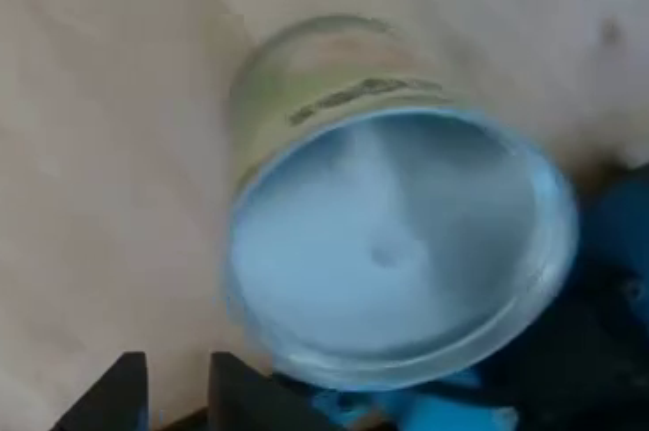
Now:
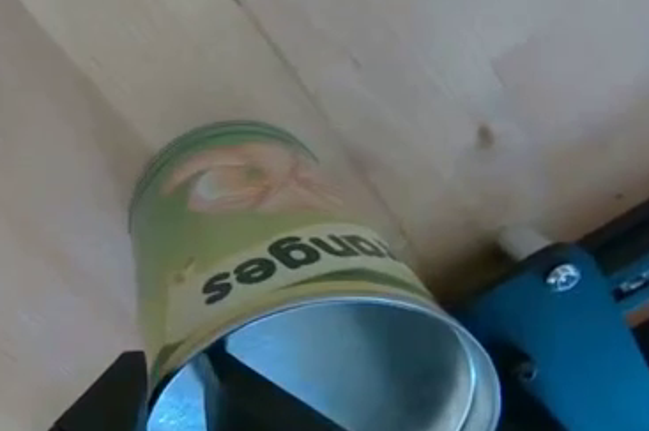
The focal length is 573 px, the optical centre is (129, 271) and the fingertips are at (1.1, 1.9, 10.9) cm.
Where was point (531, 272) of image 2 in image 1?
[640, 180]
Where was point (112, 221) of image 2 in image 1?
[210, 117]
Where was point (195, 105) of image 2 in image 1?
out of view
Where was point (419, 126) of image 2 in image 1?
[537, 22]
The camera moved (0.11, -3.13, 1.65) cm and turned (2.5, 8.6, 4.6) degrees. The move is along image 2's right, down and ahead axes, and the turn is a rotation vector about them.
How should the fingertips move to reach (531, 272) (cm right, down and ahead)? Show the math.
Same point in image 1: (640, 180)
Lens distortion: small
With the camera's turn undone = (640, 180) rotated by (-2.5, -8.6, -4.6) degrees = (494, 181)
Shift in y = 181 - 272 = -91 px
Pixels from centre = 181 - 271 = -90 px
Depth = (focal length * move down - pixels from centre * move ahead) / shift = (573 * (-3.13) - (-90) * 1.65) / (-91) = (-1793.49 - (-148.5)) / (-91) = -1644.99 / (-91) = 18.1 cm
Right of the camera ≈ 12.9 cm
Down from the camera ≈ 0.1 cm
From the fingertips = (right, down, depth) - fingertips = (12.9, 0.1, 18.1) - (1.1, 1.9, 10.9) = (11.8, -1.8, 7.2) cm
Between the fingers? no
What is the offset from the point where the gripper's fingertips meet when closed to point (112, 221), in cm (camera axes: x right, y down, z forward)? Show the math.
Same point in image 1: (210, 117)
Lens distortion: small
With the camera's turn undone = (210, 117) rotated by (-2.5, -8.6, -4.6) degrees = (112, 142)
Shift in y = 142 - 221 = -79 px
Pixels from centre = 142 - 271 = -129 px
Depth = (focal length * move down - pixels from centre * move ahead) / shift = (573 * (-3.13) - (-129) * 1.65) / (-79) = (-1793.49 - (-212.85)) / (-79) = -1580.64 / (-79) = 20.0 cm
Right of the camera = (x - centre x) * depth / focal length = (112 - 129) * 20.0 / 573 = -0.6 cm
Down from the camera = (y - centre y) * depth / focal length = (221 - 271) * 20.0 / 573 = -1.7 cm
From the fingertips = (right, down, depth) - fingertips = (-0.6, -1.7, 20.0) - (1.1, 1.9, 10.9) = (-1.7, -3.6, 9.1) cm
Between the fingers? no
